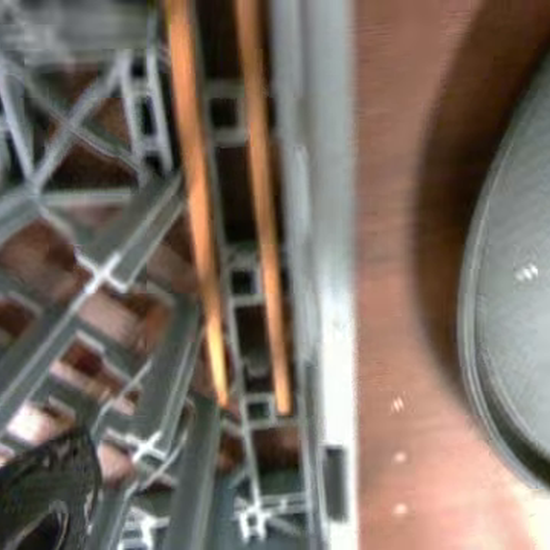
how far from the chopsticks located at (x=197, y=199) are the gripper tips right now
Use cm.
roughly 11.9 cm

